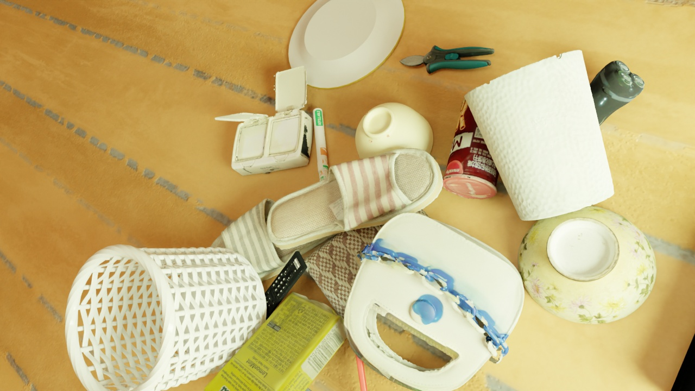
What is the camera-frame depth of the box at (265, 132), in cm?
83.7
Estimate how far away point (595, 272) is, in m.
0.530
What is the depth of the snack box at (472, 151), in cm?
66.0
